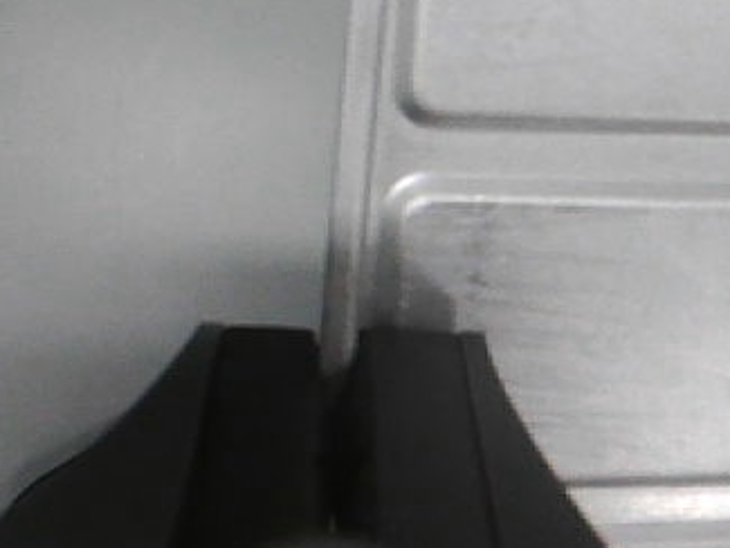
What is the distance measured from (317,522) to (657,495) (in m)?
0.077

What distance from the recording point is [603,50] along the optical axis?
0.429ft

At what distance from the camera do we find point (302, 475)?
94 millimetres

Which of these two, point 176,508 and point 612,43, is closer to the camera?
point 176,508

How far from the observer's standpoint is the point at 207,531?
0.086 m

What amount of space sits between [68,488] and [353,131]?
0.059m

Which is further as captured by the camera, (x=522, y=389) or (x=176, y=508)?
(x=522, y=389)

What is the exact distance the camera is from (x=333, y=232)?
12.9cm

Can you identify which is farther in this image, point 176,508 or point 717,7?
point 717,7

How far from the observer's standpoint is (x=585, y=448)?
0.149 meters

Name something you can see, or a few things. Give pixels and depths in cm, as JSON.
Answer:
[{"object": "silver tray", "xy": [701, 16], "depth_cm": 13.1}]

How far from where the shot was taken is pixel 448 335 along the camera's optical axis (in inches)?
4.62

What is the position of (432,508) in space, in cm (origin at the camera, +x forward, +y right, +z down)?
(8.6, 0.5, 1.8)

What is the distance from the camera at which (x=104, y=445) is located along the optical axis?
9.1 centimetres

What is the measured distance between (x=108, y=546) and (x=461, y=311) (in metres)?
0.072

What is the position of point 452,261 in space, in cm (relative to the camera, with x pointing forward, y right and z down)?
(13.6, 1.1, -0.2)

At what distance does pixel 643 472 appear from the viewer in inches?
5.97

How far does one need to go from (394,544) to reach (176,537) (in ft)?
0.051
